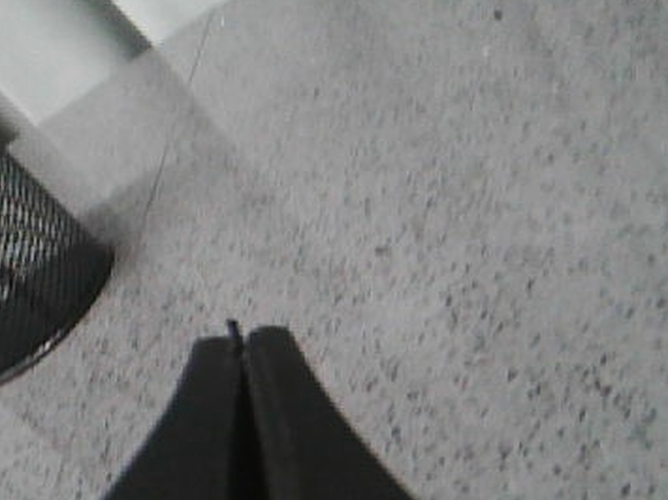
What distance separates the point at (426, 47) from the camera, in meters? About 0.366 m.
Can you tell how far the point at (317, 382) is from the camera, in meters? About 0.099 m.
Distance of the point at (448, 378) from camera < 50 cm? Yes.
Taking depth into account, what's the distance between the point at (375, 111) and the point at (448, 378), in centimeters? About 14.9 cm.
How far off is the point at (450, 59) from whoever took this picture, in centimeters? About 34.5 cm.
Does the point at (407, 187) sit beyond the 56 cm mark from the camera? No.
